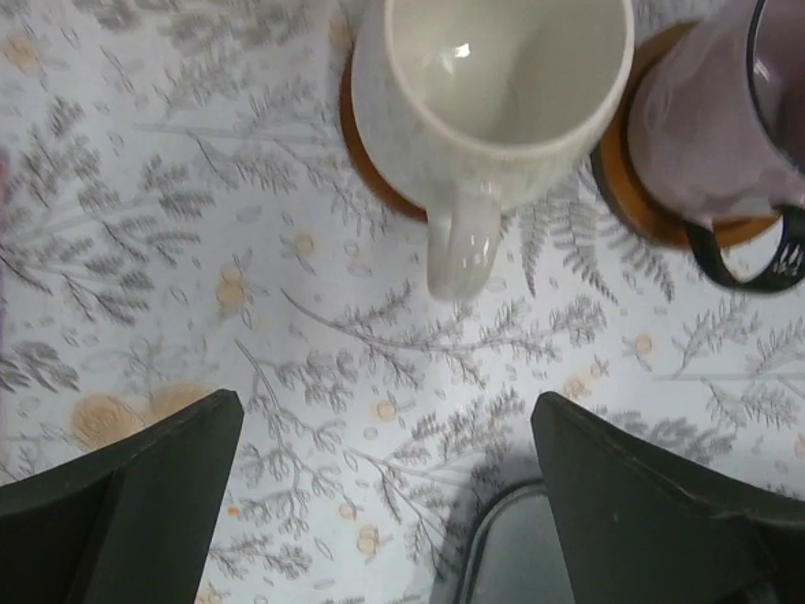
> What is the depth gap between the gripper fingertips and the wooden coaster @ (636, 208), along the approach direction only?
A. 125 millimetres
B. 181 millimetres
A
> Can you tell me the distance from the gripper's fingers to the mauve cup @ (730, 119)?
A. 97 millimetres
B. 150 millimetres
B
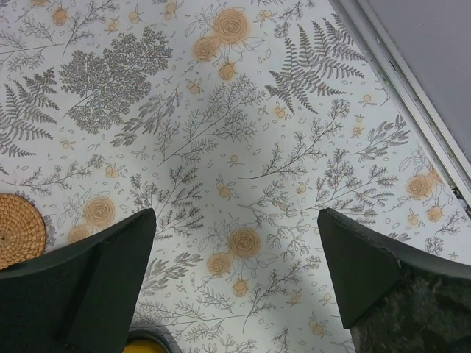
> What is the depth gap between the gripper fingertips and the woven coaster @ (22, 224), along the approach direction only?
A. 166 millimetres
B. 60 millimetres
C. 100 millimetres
C
